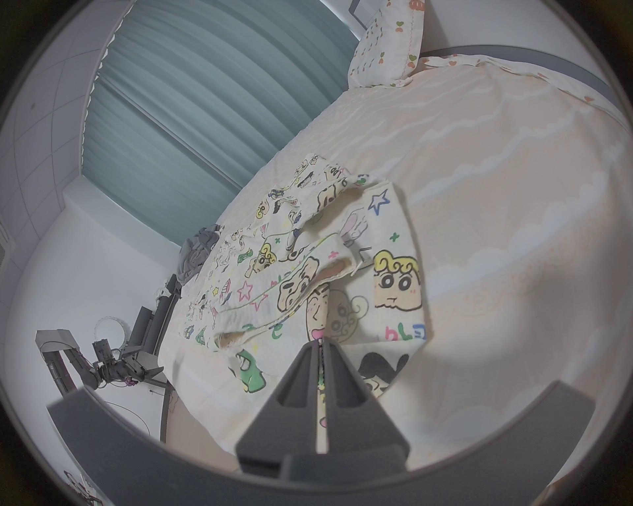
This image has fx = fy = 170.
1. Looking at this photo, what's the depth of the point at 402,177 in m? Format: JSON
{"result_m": 0.152}
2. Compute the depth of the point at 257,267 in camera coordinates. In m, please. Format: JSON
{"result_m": 0.224}
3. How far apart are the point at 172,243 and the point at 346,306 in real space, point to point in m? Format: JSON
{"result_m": 3.117}
